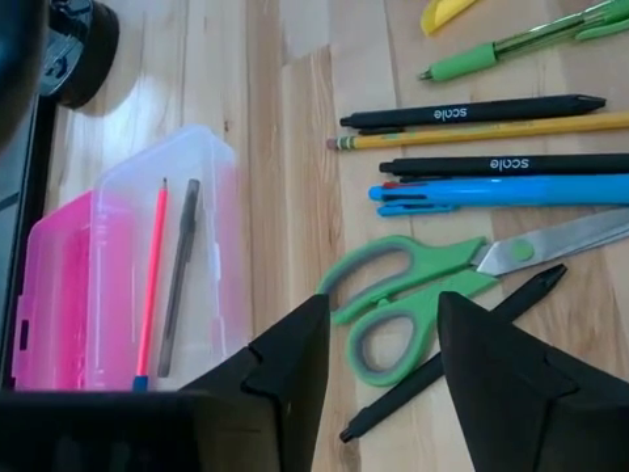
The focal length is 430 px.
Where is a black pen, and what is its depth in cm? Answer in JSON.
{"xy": [561, 105], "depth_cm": 20.2}
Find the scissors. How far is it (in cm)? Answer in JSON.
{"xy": [463, 266], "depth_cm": 21.4}
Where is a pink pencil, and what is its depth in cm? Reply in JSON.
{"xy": [142, 379], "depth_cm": 31.6}
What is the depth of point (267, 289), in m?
0.286
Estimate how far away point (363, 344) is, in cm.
24.1
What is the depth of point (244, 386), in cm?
6.1
